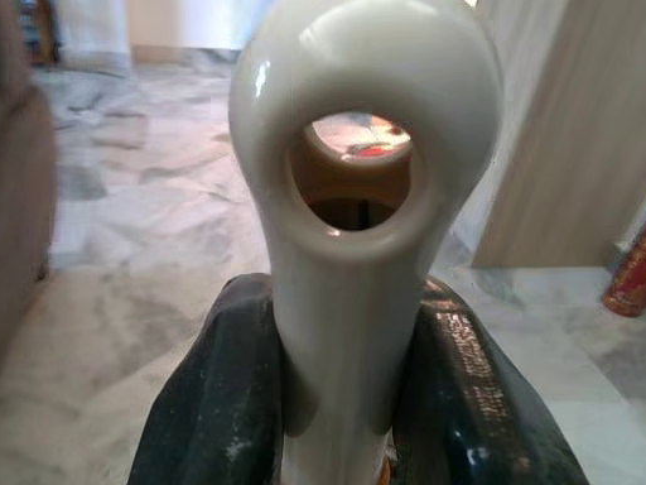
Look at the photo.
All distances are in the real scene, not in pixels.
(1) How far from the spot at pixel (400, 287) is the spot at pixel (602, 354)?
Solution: As the crow flies, the spot at pixel (602, 354) to the spot at pixel (400, 287) is 139.0 cm.
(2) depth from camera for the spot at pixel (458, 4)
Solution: Looking through the camera, the spot at pixel (458, 4) is about 7.6 cm away.
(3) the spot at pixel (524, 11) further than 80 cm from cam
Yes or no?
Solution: Yes
